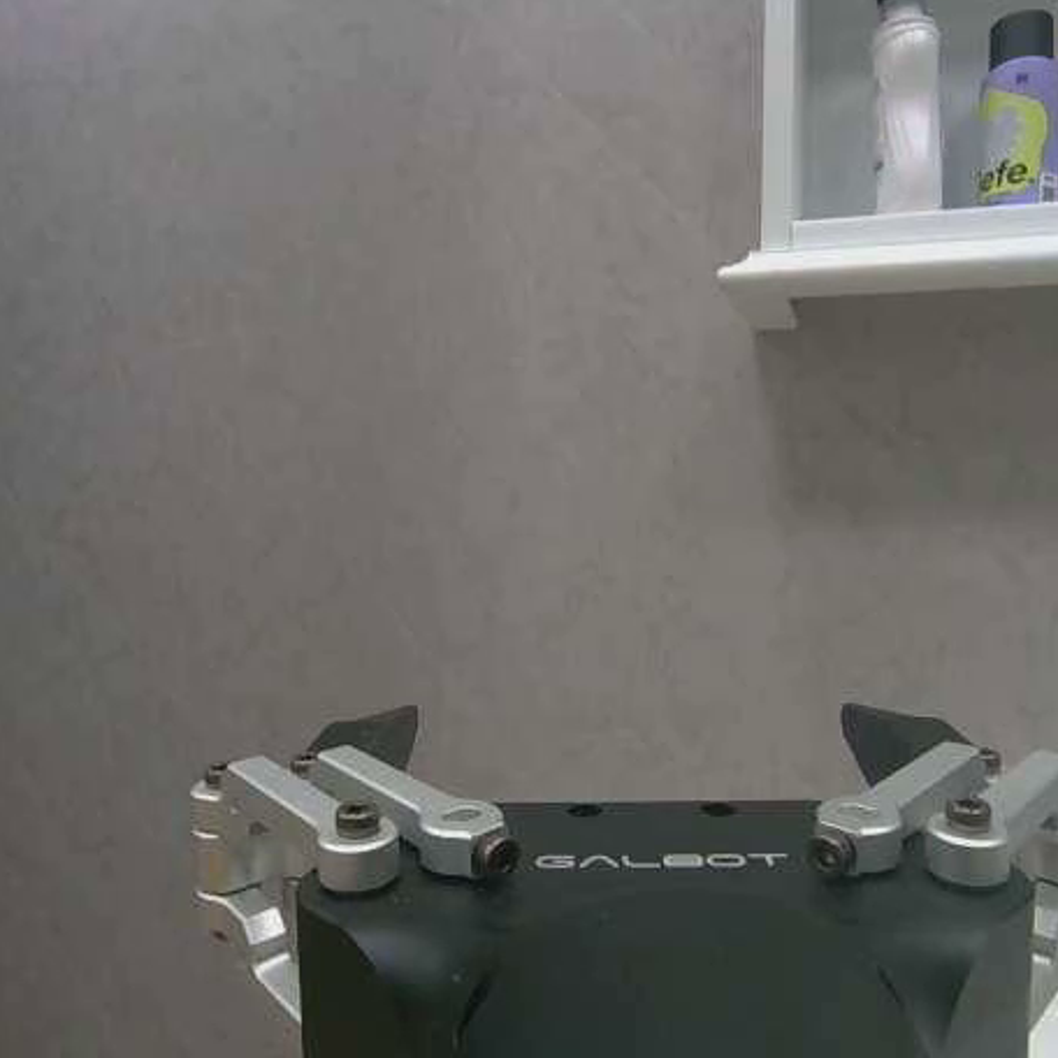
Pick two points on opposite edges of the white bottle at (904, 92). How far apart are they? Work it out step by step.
True size ~ 3.3 cm
Edges: (878, 93), (939, 91)
Size in the image = sqrt((939 - 878)**2 + (93 - 91)**2) = 61 px
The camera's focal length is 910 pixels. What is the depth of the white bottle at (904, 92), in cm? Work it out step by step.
Depth = focal length * true size / size in the image = 910 * 3.3 / 61 = 49.2 cm
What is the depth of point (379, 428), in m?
0.711
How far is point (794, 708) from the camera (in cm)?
60.9
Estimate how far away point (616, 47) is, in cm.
65.0
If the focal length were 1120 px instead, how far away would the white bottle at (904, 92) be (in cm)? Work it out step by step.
Depth = focal length * true size / size in the image = 1120 * 3.3 / 61 = 60.6 cm
